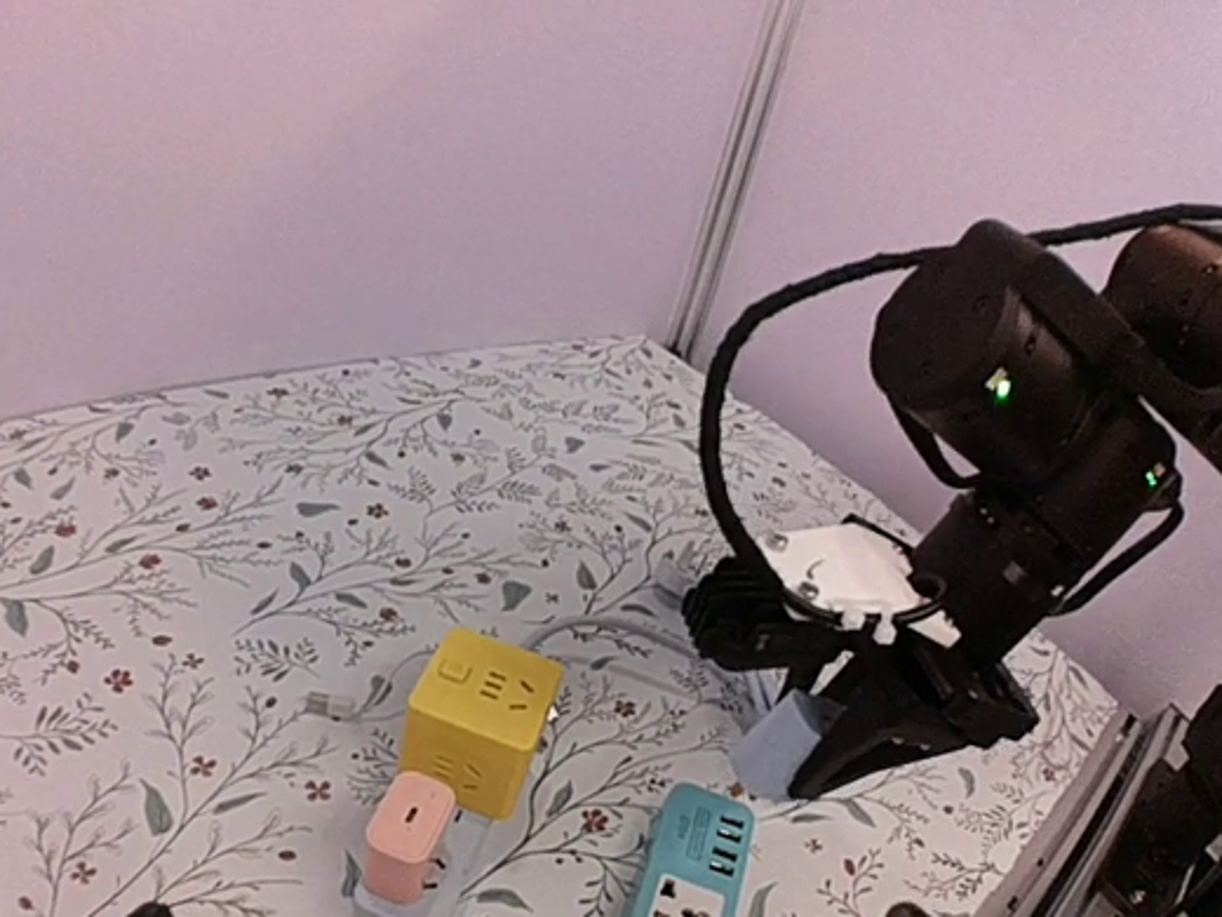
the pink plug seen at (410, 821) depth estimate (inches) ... 12.3
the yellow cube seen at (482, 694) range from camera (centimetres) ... 35.5
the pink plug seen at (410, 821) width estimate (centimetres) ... 2.8
